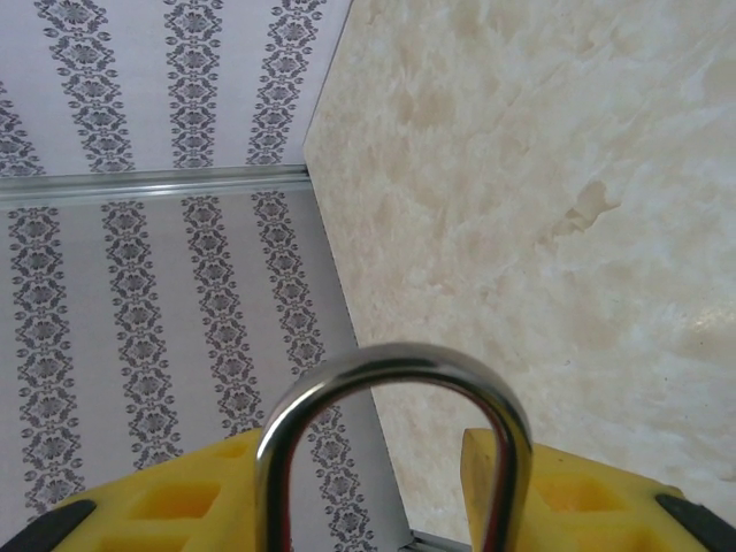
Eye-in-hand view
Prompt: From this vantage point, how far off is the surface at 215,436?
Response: ~28.8 in

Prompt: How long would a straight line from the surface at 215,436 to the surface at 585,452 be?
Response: ~22.5 in

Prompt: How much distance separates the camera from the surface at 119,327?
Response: ~29.1 in

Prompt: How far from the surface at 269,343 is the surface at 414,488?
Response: ~13.7 in

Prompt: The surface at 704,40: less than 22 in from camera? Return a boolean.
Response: True

